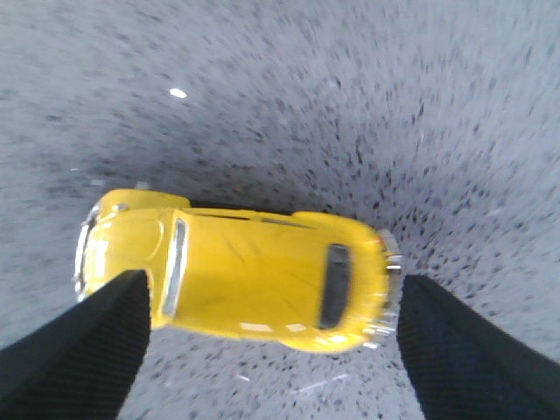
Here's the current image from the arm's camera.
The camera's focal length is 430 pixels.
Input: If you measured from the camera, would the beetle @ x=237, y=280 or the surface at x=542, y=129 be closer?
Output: the beetle @ x=237, y=280
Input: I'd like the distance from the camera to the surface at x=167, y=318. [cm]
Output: 12.2 cm
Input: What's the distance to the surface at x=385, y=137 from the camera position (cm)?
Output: 17.9 cm
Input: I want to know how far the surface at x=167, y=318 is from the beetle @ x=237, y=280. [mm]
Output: 22 mm
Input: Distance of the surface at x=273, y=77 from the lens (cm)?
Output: 18.3 cm
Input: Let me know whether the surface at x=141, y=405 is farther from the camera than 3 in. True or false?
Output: true
